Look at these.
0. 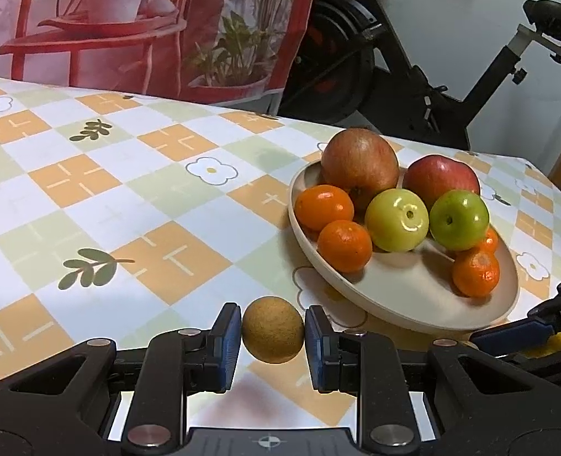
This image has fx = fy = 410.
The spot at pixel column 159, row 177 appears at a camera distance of 31.4 cm.
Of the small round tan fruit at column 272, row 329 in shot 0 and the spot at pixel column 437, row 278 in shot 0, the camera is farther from the spot at pixel column 437, row 278 in shot 0.
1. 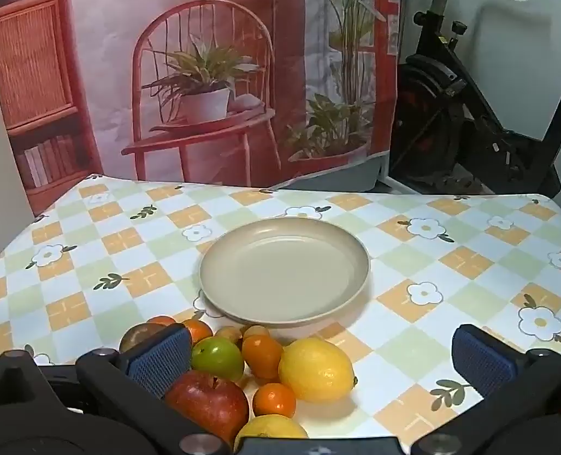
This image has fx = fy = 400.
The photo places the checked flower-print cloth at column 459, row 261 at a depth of 48.1 cm.
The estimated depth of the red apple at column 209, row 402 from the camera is 28.0 cm.
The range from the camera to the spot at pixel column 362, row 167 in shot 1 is 147.4 cm.
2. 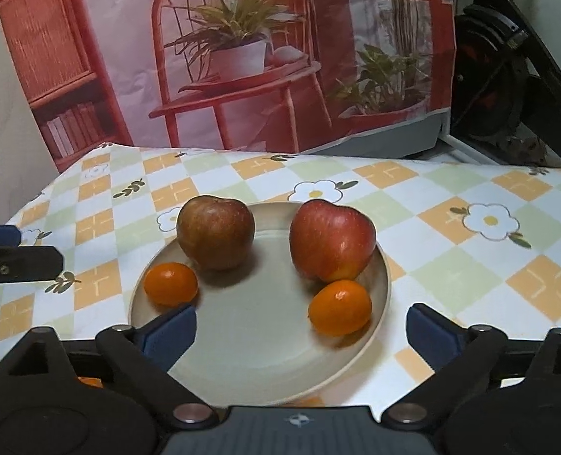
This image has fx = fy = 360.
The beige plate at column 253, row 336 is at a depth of 25.3 cm.
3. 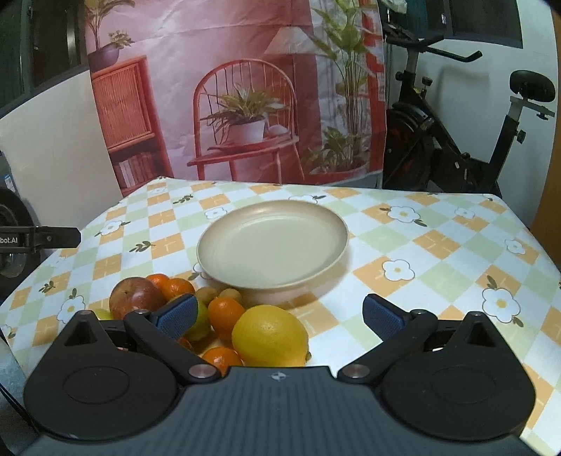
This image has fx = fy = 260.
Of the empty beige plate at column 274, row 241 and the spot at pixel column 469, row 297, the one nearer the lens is the spot at pixel column 469, row 297.
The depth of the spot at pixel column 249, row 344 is 18.4 cm.
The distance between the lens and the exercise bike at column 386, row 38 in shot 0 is 120.0 cm.
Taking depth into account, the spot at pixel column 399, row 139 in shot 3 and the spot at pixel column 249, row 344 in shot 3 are 133.3 cm apart.
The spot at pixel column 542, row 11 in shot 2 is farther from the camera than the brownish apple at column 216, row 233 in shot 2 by 61.6 cm.
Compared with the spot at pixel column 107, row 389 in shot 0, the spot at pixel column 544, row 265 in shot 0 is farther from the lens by 28.2 cm.
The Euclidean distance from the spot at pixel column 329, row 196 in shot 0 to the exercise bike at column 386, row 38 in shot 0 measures 112.3 cm.
